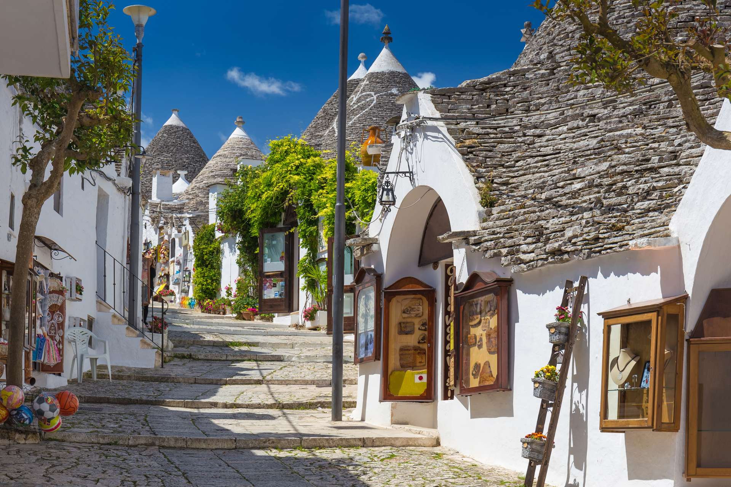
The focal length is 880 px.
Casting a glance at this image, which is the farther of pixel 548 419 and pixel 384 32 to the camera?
pixel 384 32

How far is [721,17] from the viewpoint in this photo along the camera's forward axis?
36.4ft

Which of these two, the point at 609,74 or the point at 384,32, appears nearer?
the point at 609,74

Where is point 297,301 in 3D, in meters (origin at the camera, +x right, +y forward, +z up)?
(-1.93, 24.94, -1.64)

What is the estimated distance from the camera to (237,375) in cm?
1561

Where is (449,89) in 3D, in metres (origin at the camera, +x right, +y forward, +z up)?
(1.09, 11.40, 2.00)

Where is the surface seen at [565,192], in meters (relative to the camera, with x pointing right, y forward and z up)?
(2.00, 8.80, 0.51)

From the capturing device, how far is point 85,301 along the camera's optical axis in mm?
14977

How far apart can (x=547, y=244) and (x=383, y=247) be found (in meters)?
4.33

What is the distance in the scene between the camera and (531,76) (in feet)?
38.5

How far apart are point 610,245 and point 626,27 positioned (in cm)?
497

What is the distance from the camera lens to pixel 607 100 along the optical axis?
10.2 m

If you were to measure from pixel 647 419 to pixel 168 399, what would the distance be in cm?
774

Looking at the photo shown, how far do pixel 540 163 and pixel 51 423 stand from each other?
19.2ft

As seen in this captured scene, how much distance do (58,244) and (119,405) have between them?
2712mm

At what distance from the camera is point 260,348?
19266 mm

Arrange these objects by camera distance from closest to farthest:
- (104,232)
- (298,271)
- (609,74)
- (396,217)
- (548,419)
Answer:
1. (609,74)
2. (548,419)
3. (396,217)
4. (104,232)
5. (298,271)

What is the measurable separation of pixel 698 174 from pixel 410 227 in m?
5.60

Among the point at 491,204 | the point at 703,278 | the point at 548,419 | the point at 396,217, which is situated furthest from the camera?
the point at 396,217

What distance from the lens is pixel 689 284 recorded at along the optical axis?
681cm

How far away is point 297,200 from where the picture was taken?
23703 millimetres

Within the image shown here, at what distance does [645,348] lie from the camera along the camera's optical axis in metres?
6.97

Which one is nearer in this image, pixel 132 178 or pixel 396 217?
pixel 396 217
